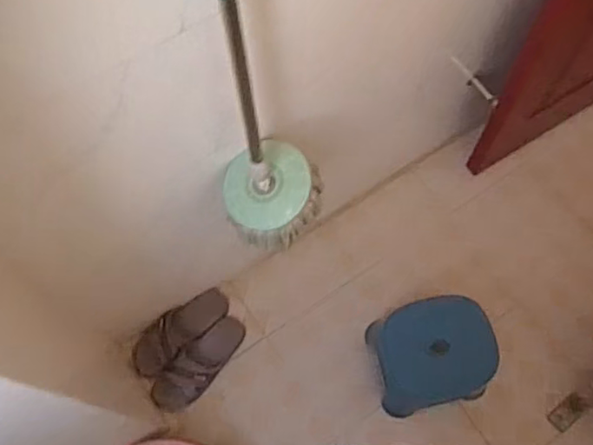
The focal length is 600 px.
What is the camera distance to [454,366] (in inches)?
53.07

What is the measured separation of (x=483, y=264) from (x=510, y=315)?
198mm

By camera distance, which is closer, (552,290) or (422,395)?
(422,395)

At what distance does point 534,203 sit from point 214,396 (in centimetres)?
97.9

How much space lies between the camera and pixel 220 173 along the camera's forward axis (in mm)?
1049

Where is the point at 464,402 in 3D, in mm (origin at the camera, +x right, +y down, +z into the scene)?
(401, 429, 1421)

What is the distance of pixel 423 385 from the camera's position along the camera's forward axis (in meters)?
1.39

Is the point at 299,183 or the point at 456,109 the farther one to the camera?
the point at 456,109

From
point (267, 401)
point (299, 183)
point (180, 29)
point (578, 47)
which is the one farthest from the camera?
point (267, 401)

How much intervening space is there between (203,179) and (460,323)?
2.168ft

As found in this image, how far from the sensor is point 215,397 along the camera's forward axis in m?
1.47

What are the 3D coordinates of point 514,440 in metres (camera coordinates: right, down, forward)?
(0.516, 0.516, 1.410)

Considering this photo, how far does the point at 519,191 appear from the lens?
1.62m

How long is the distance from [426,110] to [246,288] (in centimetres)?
66.1

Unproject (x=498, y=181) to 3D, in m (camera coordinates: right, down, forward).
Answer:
(0.555, -0.113, 1.636)

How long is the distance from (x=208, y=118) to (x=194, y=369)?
2.421 feet

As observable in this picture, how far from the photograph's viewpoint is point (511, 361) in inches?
58.51

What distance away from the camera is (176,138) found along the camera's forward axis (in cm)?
94.6

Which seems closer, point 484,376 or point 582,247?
point 484,376

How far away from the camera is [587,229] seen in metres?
1.57

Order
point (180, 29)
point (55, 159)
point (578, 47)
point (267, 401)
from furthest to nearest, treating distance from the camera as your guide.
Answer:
point (267, 401), point (578, 47), point (55, 159), point (180, 29)

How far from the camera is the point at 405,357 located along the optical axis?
4.534 feet

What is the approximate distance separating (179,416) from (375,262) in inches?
24.32
